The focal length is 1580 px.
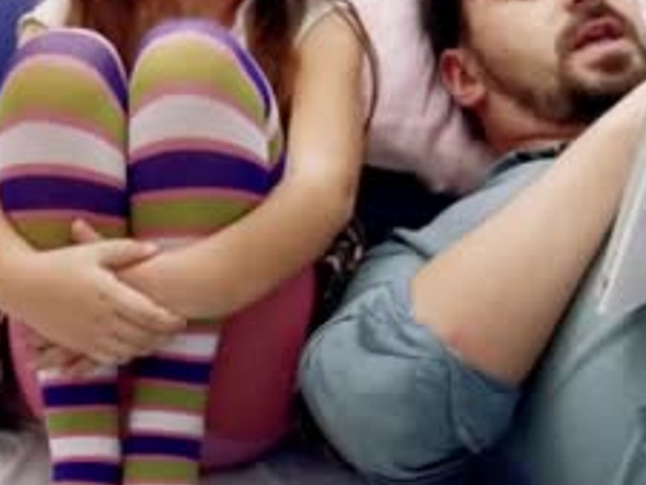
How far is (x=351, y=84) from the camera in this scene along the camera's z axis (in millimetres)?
1185

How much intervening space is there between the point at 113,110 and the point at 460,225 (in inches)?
9.6

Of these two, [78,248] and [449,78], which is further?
[449,78]

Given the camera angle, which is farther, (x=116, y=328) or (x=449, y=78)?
(x=449, y=78)

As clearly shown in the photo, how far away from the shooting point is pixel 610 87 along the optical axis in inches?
44.8

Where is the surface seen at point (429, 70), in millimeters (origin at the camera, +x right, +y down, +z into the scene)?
(88, -142, 1298)

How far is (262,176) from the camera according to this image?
1.05m

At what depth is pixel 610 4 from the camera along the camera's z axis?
1.17m

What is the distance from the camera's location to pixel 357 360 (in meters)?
0.99

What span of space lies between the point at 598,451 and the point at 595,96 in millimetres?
308

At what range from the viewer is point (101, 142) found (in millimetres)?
1015

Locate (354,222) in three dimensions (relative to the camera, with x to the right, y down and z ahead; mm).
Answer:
(26, -16, 1273)

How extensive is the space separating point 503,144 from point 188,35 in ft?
1.11

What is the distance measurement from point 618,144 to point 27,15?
51 cm

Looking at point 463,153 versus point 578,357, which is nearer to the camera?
point 578,357

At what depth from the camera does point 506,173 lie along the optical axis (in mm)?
1126

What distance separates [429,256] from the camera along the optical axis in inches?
41.8

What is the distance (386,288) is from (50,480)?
28 cm

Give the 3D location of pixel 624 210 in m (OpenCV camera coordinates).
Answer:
(0.17, -0.02, 0.86)

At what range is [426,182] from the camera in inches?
51.1

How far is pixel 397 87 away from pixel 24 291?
40cm
